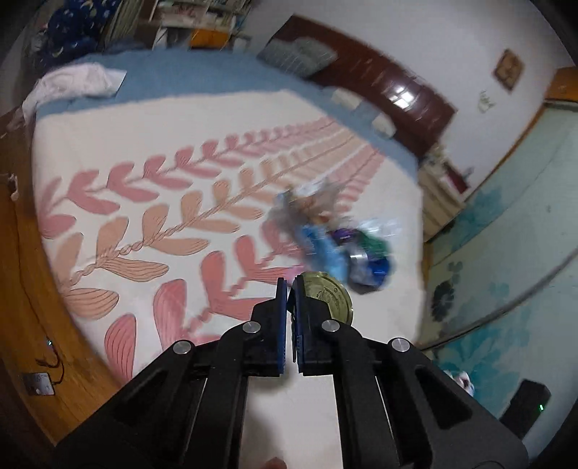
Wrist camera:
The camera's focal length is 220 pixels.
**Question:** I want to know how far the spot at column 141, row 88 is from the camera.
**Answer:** I'd estimate 0.492 m.

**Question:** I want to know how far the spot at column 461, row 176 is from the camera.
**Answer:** I'd estimate 1.371 m.

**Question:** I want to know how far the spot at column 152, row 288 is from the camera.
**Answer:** I'd estimate 0.188 m.

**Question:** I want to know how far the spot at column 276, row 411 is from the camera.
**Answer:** I'd estimate 0.161 m.

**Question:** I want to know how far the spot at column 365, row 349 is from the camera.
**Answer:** I'd estimate 0.065 m.

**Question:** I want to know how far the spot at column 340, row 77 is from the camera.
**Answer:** I'd estimate 1.475 m.

